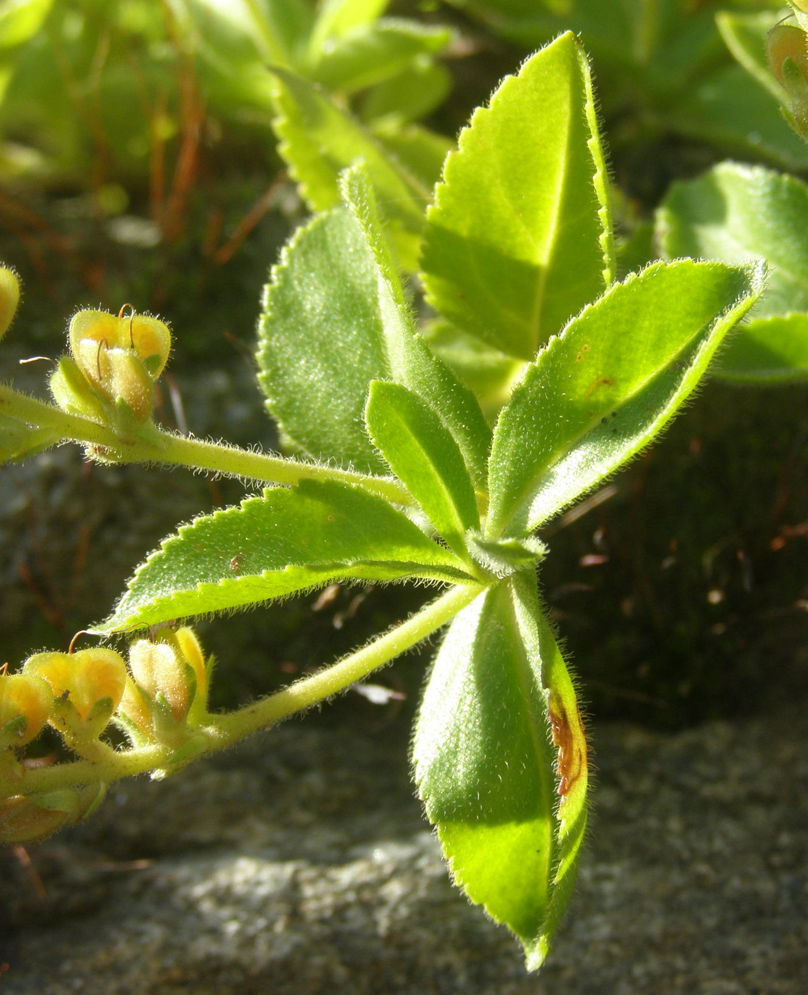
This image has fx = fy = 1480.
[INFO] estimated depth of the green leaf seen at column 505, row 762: 6.4 cm
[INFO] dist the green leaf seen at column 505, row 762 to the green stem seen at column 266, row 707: 1.1 cm
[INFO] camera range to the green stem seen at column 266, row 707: 6.3 cm
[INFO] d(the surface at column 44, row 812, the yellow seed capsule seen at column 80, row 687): 0.5 cm
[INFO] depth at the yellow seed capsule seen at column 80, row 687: 6.1 cm
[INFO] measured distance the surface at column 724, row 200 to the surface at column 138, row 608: 4.0 cm
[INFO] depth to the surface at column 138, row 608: 6.0 cm
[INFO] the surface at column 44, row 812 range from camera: 5.9 cm
